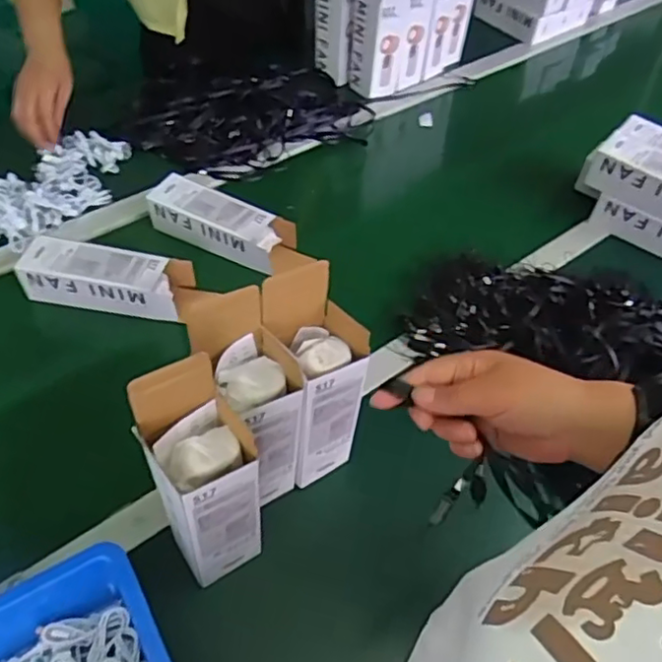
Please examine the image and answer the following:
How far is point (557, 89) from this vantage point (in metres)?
1.469

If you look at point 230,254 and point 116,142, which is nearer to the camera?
point 230,254

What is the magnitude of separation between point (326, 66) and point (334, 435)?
0.850 m

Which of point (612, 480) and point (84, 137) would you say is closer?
point (612, 480)

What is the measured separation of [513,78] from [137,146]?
0.801 meters

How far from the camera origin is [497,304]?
2.680ft

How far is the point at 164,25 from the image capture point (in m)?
1.164

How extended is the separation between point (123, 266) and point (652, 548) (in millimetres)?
692

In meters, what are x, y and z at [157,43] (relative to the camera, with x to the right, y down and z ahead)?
(-0.330, -0.545, 1.206)

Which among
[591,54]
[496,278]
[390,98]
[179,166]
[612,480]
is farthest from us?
[591,54]

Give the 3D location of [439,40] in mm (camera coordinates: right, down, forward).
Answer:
(209, -557, 1220)

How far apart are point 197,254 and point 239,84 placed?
14.46 inches

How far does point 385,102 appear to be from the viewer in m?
1.190

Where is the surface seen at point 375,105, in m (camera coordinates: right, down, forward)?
(0.083, -0.416, 1.174)

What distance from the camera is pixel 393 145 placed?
1257 mm

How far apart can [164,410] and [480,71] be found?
1102 millimetres

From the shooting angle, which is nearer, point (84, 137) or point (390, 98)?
point (84, 137)

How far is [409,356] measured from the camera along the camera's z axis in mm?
779

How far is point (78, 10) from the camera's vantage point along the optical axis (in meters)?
1.532

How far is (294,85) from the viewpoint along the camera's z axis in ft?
3.793

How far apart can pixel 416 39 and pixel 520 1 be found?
0.338 meters

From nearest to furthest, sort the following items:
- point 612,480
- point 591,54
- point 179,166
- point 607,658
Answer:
1. point 607,658
2. point 612,480
3. point 179,166
4. point 591,54

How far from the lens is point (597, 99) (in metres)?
1.502
